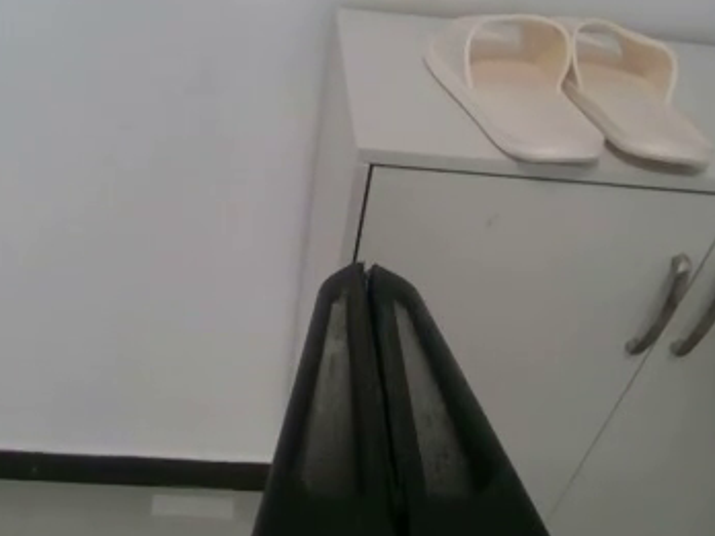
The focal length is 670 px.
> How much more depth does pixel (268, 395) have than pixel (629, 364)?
roughly 16.1 inches
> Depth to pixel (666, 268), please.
roughly 21.8 inches
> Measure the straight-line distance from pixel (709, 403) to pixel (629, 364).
roughly 4.4 inches
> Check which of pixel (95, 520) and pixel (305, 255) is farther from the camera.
pixel (95, 520)
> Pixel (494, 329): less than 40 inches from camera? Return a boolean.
true
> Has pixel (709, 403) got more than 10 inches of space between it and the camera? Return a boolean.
true
